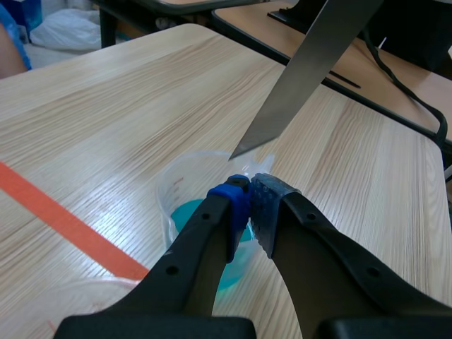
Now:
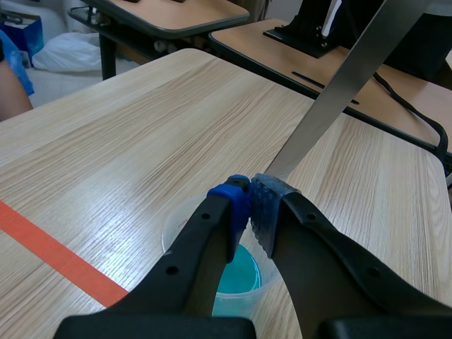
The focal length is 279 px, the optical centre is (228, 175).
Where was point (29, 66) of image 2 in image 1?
[26, 42]
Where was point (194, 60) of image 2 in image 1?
[196, 35]
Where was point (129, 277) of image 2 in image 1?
[122, 236]
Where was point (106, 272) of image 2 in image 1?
[99, 230]
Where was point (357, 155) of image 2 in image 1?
[356, 136]
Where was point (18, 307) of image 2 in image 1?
[9, 257]
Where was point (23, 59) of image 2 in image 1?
[21, 34]
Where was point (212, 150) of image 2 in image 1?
[211, 121]
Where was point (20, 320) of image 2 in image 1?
[10, 269]
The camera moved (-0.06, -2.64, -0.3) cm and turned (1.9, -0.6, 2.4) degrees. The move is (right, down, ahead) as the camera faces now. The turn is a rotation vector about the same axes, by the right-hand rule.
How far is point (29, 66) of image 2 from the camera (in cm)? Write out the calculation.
In image 1: (26, 42)
Lens distortion: small
With the camera's turn undone = (26, 42) rotated by (-1.9, 0.6, -2.4) degrees = (28, 62)
Parallax in y = 62 - 66 = -4 px, too small to triangulate
Depth by eye ≈ 181.9 cm
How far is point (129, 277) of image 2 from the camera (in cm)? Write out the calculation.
In image 1: (122, 236)
Lens distortion: small
With the camera's turn undone = (122, 236) rotated by (-1.9, 0.6, -2.4) degrees = (127, 250)
Parallax in y = 250 - 277 = -27 px
Pixels from centre = 250 - 175 = 75 px
Depth = (focal length · move down - pixels from centre · move ahead) / parallax = (279 · (-2.64) - 75 · (-0.3)) / (-27) = (-736.56 - (-22.5)) / (-27) = -714.06 / (-27) = 26.4 cm
